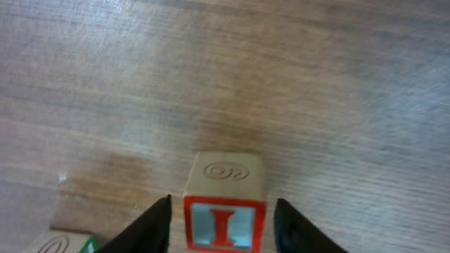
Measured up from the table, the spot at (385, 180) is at 0.0 cm.
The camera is 9.1 cm above the table.
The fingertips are 2.0 cm off the table.
